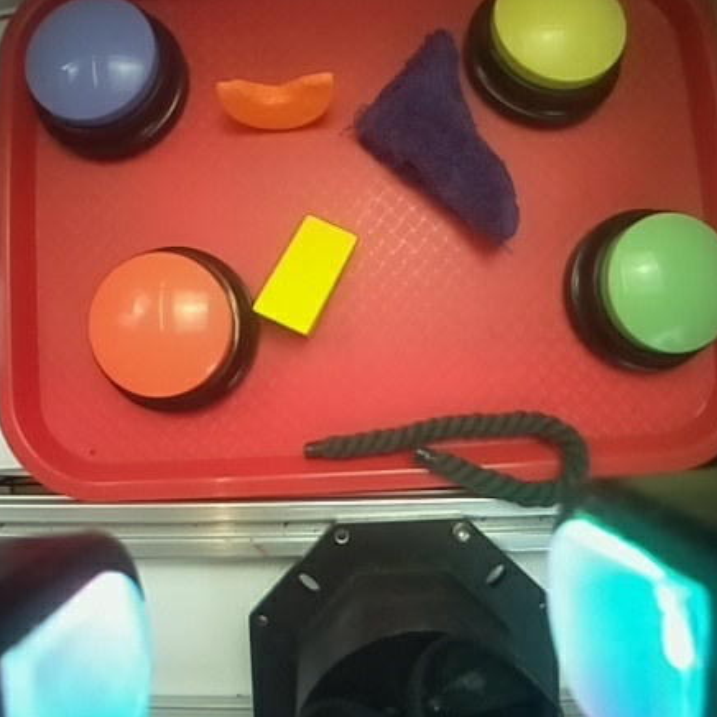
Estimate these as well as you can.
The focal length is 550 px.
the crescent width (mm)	23
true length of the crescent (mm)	57
